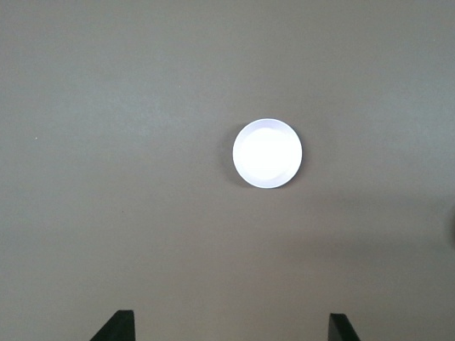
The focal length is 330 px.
check: width of the white bowl at [268, 150] < 0.062 meters? True or false?
False

What's the distance to the white bowl at [268, 150] from the camera position, in metres? Tell me briefly.
Looks like 0.604 meters.

